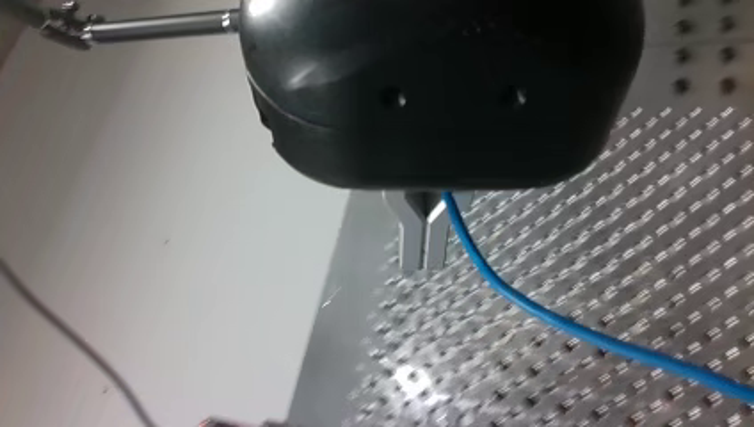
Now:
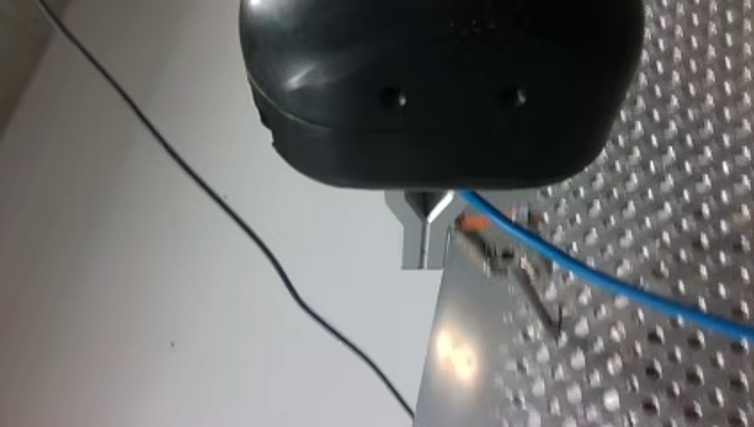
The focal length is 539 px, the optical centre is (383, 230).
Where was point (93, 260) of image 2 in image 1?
[29, 303]
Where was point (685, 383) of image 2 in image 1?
out of view
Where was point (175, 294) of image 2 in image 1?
[107, 343]
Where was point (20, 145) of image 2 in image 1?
out of view
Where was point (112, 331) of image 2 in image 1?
[43, 378]
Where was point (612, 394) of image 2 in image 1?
out of view
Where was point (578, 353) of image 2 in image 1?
out of view
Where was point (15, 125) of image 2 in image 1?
out of view
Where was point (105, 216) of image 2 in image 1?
[45, 258]
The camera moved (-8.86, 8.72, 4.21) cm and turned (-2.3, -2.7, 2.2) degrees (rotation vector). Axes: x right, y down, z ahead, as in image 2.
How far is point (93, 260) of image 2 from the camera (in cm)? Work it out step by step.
Same point in image 1: (29, 303)
Lens distortion: small
Corrected for the turn = (29, 303) rotated by (2.3, 2.7, -2.2) degrees = (68, 292)
Shift in y = 292 − 260 = 32 px
Pixels from centre = 292 − 230 = 62 px
Depth = (focal length × move down − pixels from centre × move ahead) / shift = (539 × 8.72 − 62 × 4.21) / 32 = (4700.08 − 261.02) / 32 = 4439.06 / 32 = 138.7 cm
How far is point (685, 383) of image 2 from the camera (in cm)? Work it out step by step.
Same point in image 1: out of view, so can't triangulate
Depth by eye ≈ 29.2 cm
